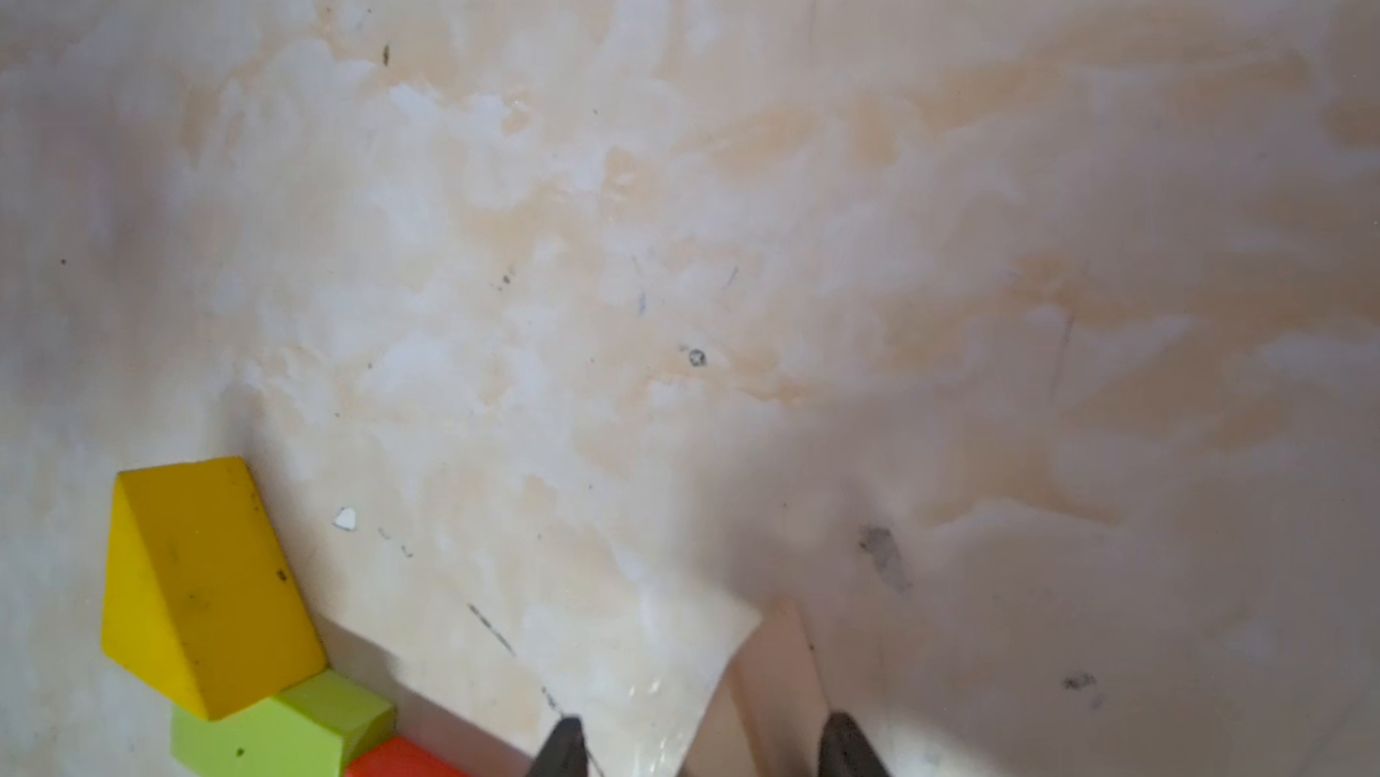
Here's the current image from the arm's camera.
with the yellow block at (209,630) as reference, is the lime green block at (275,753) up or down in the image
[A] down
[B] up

[A] down

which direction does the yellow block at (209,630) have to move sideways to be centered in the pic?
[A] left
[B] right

[B] right

